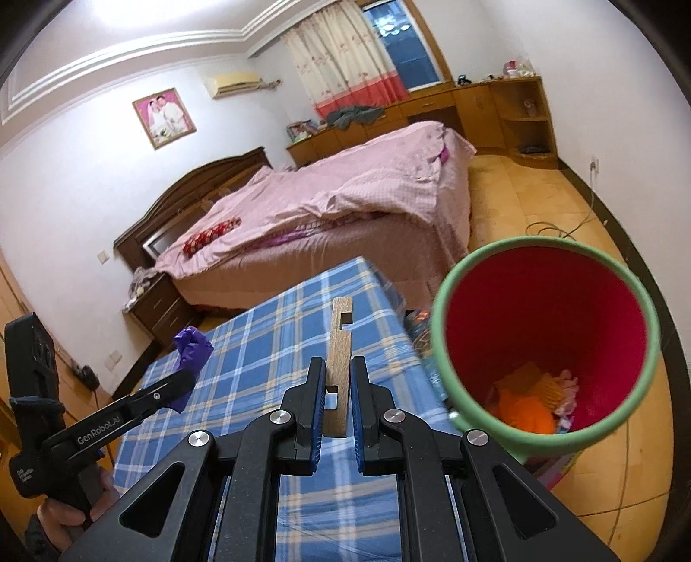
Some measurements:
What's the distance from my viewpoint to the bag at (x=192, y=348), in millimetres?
about 188 mm

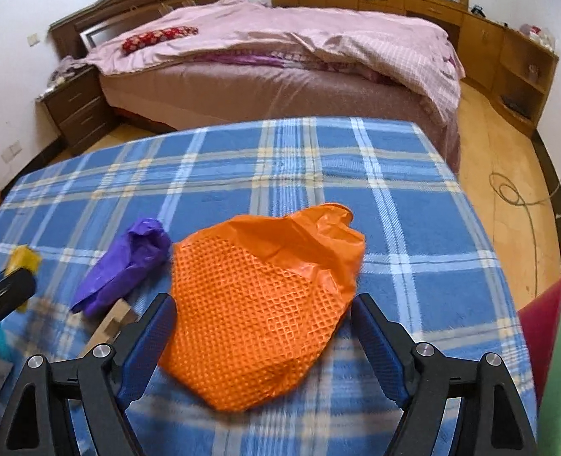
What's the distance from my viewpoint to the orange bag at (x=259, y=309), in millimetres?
about 106 mm

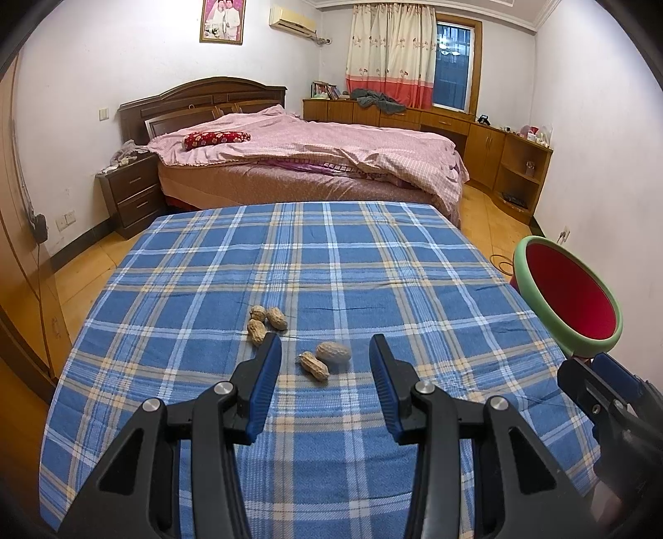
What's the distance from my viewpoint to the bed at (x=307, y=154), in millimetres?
about 984 mm

